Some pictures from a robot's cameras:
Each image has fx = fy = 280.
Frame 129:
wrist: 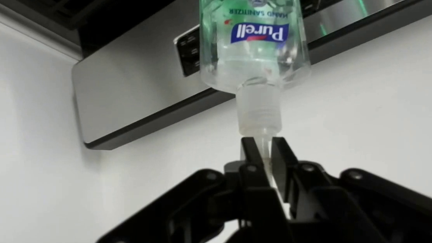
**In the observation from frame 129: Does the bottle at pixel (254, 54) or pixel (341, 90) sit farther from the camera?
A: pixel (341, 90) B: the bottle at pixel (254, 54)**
A

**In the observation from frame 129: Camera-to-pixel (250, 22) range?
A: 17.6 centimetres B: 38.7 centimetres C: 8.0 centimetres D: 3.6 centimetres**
A

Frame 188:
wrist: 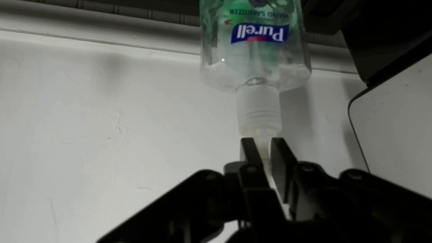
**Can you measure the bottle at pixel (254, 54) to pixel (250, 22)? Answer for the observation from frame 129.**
2.0 centimetres.

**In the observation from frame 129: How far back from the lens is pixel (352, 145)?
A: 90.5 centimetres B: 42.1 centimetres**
B

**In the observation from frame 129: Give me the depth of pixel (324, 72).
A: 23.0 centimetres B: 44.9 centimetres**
B

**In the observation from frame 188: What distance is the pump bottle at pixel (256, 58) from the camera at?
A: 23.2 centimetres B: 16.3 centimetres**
B

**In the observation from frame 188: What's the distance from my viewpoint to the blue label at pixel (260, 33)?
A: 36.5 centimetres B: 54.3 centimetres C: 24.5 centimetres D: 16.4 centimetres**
D

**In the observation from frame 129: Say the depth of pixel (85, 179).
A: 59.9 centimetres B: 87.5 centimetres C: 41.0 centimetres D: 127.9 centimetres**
A

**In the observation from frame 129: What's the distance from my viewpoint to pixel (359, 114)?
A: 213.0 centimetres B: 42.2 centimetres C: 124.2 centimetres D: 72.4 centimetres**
B

